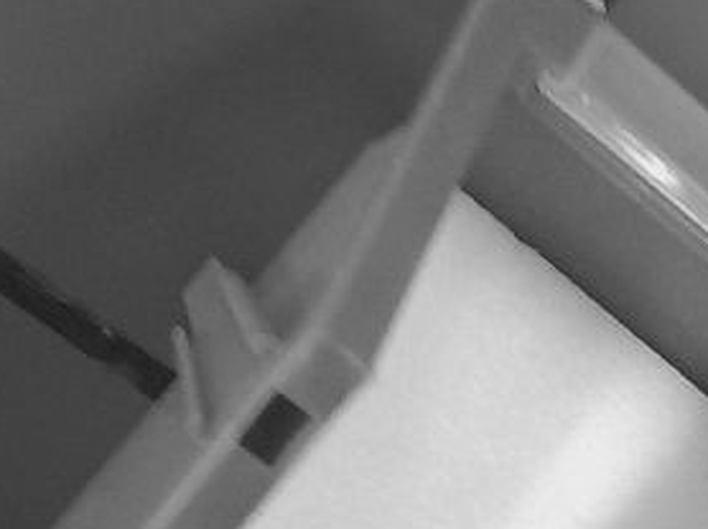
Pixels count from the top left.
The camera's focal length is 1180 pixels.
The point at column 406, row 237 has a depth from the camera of twenty centimetres.
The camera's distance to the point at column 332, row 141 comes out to thirty-two centimetres.
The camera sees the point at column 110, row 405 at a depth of thirty-one centimetres.
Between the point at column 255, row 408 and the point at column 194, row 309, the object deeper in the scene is the point at column 194, row 309.
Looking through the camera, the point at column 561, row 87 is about twenty-six centimetres away.
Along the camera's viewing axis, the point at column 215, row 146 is thirty-one centimetres out.
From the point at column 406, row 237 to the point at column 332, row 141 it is twelve centimetres.
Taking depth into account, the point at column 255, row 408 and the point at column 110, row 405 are fourteen centimetres apart.
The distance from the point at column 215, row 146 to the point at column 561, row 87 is ten centimetres.
